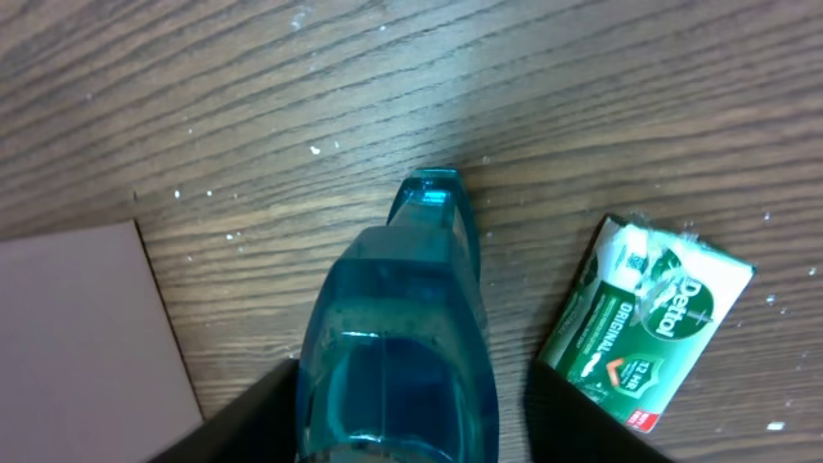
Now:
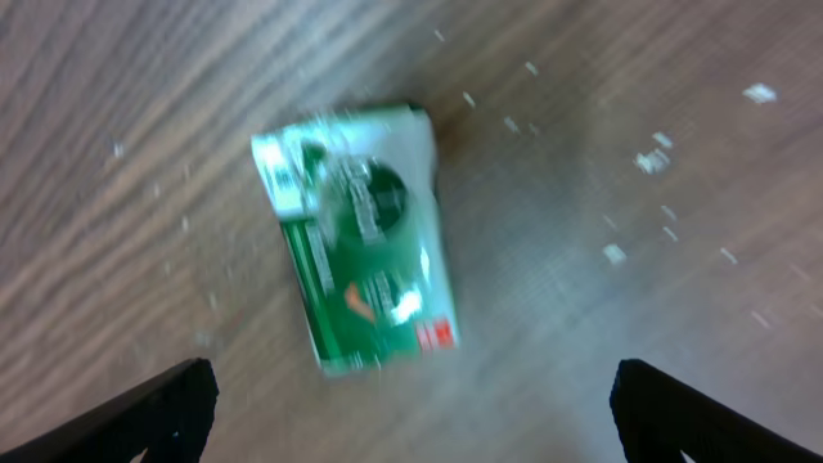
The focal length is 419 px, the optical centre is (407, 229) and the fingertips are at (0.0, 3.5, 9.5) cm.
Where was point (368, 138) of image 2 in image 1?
[711, 273]
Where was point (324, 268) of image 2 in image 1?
[613, 334]
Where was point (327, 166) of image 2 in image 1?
[673, 274]
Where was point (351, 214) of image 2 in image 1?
[662, 313]
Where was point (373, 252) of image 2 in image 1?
[656, 346]
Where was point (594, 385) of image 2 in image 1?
out of view
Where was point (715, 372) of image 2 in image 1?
out of view
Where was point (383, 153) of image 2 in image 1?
[713, 288]
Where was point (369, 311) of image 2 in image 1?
[617, 381]
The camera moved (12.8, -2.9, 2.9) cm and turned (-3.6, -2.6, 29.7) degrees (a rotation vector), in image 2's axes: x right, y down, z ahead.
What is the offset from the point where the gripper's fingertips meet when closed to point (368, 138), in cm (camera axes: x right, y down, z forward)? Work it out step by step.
In image 1: (711, 273)
Lens distortion: small
Corrected for the turn = (711, 273) rotated by (3.6, 2.6, -29.7) degrees = (717, 81)
Shift in x = 717 − 368 = 349 px
Pixels from centre = 717 − 407 = 310 px
Depth = (focal length × move right − pixels from centre × move ahead) ÷ shift = (419 × 12.8 − 310 × 2.9) ÷ 349 = (5363.2 − 899) ÷ 349 = 4464.2 ÷ 349 = 12.8 cm
Right of the camera = (x − centre x) × depth ÷ focal length = (368 − 407) × 12.8 ÷ 419 = -1.2 cm
Down from the camera = (y − centre y) × depth ÷ focal length = (138 − 229) × 12.8 ÷ 419 = -2.8 cm
Offset = (right, down, depth) − fingertips = (-1.2, -2.8, 12.8) − (0.0, 3.5, 9.5) = (-1.2, -6.3, 3.3) cm
Would closing now pinch that exact spot? no
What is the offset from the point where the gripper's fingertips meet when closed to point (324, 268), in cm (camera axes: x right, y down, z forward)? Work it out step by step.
In image 1: (613, 334)
Lens distortion: small
Corrected for the turn = (613, 334) rotated by (3.6, 2.6, -29.7) degrees = (654, 188)
Shift in x = 654 − 324 = 330 px
Pixels from centre = 654 − 407 = 247 px
Depth = (focal length × move right − pixels from centre × move ahead) ÷ shift = (419 × 12.8 − 247 × 2.9) ÷ 330 = (5363.2 − 716.3) ÷ 330 = 4646.9 ÷ 330 = 14.1 cm
Right of the camera = (x − centre x) × depth ÷ focal length = (324 − 407) × 14.1 ÷ 419 = -2.8 cm
Down from the camera = (y − centre y) × depth ÷ focal length = (268 − 229) × 14.1 ÷ 419 = 1.3 cm
Offset = (right, down, depth) − fingertips = (-2.8, 1.3, 14.1) − (0.0, 3.5, 9.5) = (-2.8, -2.2, 4.6) cm
Would closing now pinch that exact spot? no
